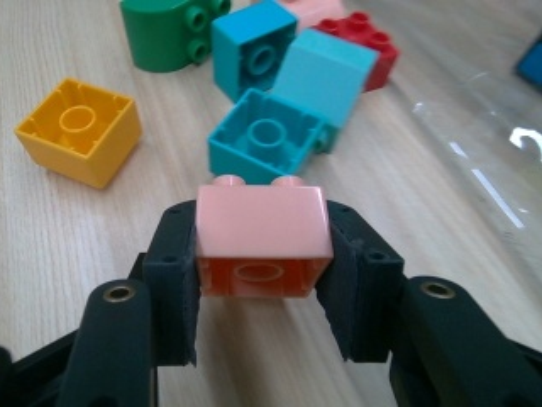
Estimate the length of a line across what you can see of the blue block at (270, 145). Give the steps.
Real size: about 3.3 cm
Edges: (219, 125), (306, 160)
Size in pixels = sqrt((306 - 219)^2 + (160 - 125)^2) = 94 px
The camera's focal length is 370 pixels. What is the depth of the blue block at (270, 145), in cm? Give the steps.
Distance = focal length * real size / size in pixels = 370 * 3.3 / 94 = 13.0 cm
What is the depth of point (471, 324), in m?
0.056
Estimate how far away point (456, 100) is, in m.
0.172
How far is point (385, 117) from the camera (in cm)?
16.6
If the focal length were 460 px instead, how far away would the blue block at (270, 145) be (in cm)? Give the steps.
Distance = focal length * real size / size in pixels = 460 * 3.3 / 94 = 16.1 cm
